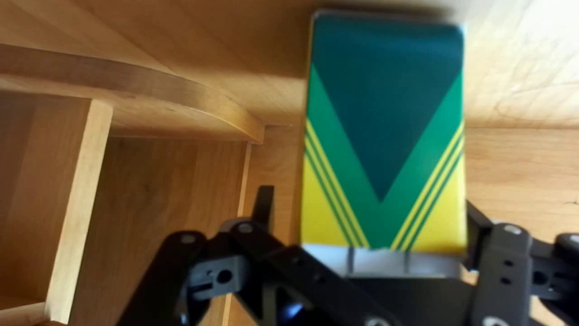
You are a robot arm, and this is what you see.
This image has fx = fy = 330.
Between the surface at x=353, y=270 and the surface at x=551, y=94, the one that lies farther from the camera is the surface at x=551, y=94.
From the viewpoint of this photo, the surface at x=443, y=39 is 12.3 cm away.
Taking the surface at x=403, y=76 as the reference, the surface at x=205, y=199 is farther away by 17.3 cm.
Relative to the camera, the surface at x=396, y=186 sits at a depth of 11.9 cm.
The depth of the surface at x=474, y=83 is 17.6 cm.
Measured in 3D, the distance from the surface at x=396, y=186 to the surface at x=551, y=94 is 12.7 cm.
